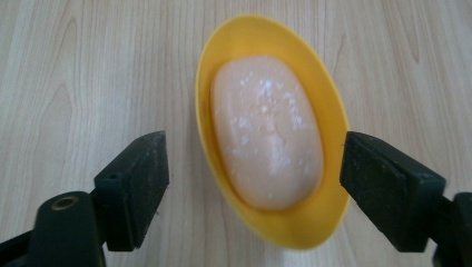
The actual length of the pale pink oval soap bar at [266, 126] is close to 0.087m.
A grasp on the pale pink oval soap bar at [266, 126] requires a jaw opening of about 0.056m.
